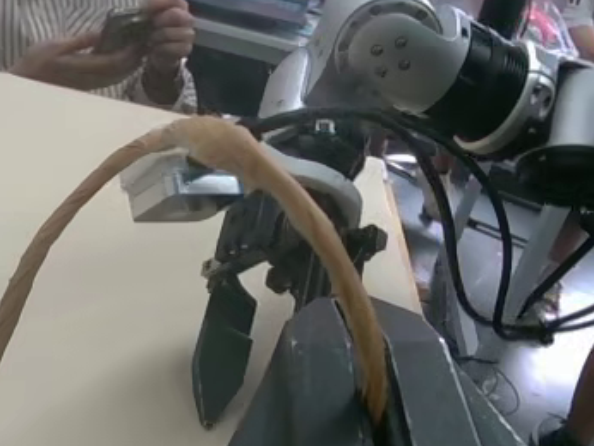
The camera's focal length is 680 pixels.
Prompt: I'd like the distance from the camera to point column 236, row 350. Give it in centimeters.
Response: 33.8 cm

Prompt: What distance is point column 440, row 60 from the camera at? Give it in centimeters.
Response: 35.4 cm

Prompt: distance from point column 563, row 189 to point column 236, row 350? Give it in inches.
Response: 8.1 in

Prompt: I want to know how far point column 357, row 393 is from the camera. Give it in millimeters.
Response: 68 mm

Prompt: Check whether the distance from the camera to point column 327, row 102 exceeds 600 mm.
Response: no

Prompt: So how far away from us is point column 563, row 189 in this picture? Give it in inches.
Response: 15.4 in

